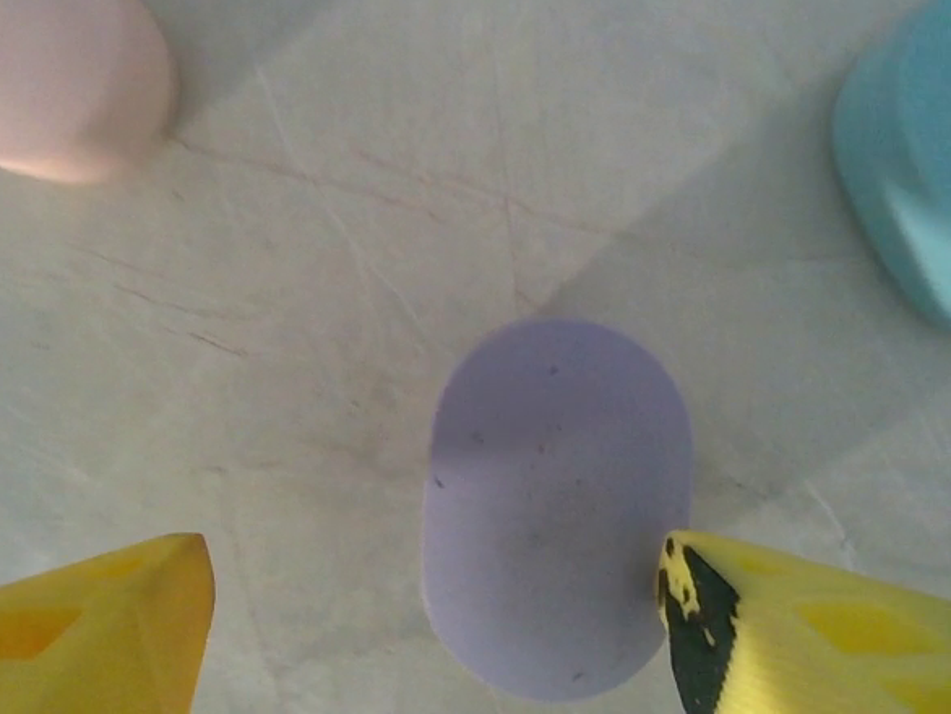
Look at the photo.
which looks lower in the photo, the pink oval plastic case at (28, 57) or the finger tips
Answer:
In the photo, the finger tips appear lower than the pink oval plastic case at (28, 57).
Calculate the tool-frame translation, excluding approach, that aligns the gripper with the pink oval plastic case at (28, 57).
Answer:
It's 6.7 centimetres to the left and 6.6 centimetres up.
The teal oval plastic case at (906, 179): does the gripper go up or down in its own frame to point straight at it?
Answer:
The gripper should go up.
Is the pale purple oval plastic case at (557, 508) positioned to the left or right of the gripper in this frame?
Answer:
Pretty sure it's right.
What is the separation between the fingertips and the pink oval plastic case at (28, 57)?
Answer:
10.4 centimetres.
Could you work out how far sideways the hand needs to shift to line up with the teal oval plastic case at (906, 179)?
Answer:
My estimate is 7.2 centimetres to the right.
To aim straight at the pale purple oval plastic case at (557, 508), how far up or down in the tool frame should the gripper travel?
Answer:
Nudge it 0.6 centimetres up.
